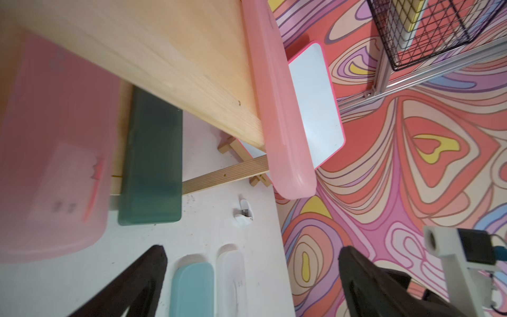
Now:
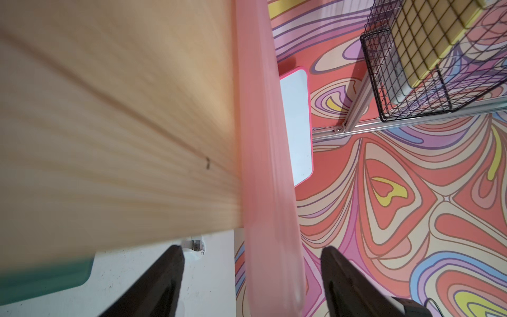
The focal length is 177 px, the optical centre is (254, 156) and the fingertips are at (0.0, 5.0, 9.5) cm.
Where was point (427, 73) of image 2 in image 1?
[416, 15]
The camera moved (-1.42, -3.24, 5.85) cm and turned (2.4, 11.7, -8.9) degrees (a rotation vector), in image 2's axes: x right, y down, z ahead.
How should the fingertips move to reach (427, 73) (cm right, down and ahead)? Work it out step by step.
Match in image 1: (416, 15)
Lens distortion: small
Without the rotation = (416, 15) rotated by (-2.4, -11.7, 8.9) degrees = (371, 66)
Disparity in x = 371 - 427 = -56 px
Pixels from centre = 371 - 254 = 117 px
Depth = (focal length * move right - pixels from centre * move ahead) / disparity = (177 * (-1.42) - 117 * 5.85) / (-56) = (-251.34 - 684.45) / (-56) = -935.79 / (-56) = 16.7 cm
Right of the camera ≈ 16.3 cm
Down from the camera ≈ -7.3 cm
Offset = (right, down, depth) - fingertips = (16.3, -7.3, 16.7) - (0.0, 5.0, 9.5) = (16.3, -12.3, 7.2) cm
If I closed now, would that point be between the fingertips? no
